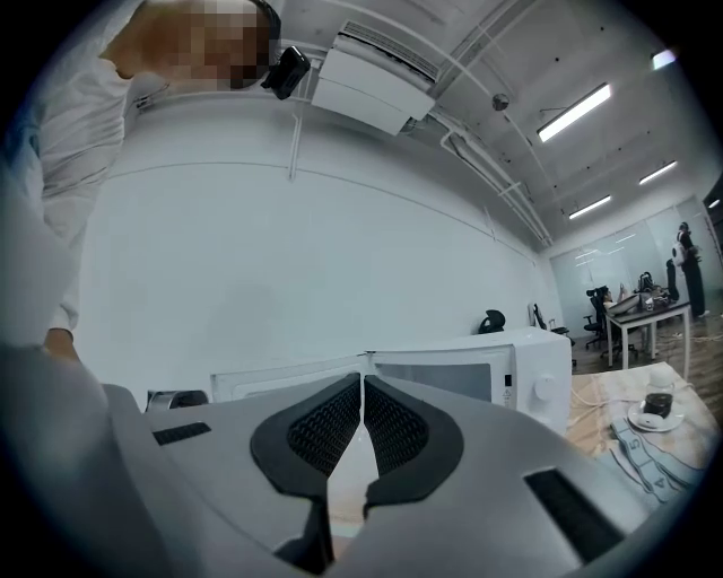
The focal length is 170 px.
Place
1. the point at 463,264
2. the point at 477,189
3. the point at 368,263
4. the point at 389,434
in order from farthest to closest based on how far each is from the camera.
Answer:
the point at 477,189, the point at 463,264, the point at 368,263, the point at 389,434

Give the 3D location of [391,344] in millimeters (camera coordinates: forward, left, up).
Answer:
(949, -168, -314)

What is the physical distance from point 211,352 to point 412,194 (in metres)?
1.810

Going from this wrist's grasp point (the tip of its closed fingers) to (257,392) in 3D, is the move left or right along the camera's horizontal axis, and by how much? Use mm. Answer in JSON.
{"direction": "left", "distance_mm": 168}

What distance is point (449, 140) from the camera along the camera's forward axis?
135.6cm

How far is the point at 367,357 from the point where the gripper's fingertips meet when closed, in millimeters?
340

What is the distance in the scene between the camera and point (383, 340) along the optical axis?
93.4cm

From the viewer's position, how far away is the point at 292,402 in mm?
68

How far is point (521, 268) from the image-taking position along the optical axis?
97.13 inches

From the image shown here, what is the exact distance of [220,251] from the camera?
0.675 metres

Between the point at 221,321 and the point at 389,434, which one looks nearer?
the point at 389,434

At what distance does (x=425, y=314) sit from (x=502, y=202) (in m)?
3.461

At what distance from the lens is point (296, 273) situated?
2.670ft

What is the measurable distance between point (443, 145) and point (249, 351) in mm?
2329

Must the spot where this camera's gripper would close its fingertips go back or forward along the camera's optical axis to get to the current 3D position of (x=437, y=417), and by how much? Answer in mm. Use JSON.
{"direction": "back", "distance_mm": 49}

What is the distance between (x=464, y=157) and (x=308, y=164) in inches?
66.75

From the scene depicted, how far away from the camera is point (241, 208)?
75.9cm

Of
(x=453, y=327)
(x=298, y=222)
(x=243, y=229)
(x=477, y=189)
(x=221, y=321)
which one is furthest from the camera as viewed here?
(x=477, y=189)

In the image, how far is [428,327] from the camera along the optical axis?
110.1 centimetres

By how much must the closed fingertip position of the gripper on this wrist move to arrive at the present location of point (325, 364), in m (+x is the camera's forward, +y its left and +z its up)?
(0.233, 0.069, -0.102)

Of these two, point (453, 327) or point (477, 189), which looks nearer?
point (453, 327)

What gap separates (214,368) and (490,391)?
93.1 centimetres

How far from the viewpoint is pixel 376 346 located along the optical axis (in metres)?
0.907

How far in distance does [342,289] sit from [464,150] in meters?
2.026

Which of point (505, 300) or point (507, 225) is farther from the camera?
point (507, 225)

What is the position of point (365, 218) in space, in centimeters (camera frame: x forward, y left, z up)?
(109.4, -2.2, 48.0)

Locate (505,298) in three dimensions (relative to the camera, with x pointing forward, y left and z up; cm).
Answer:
(180.8, -182.5, -10.7)
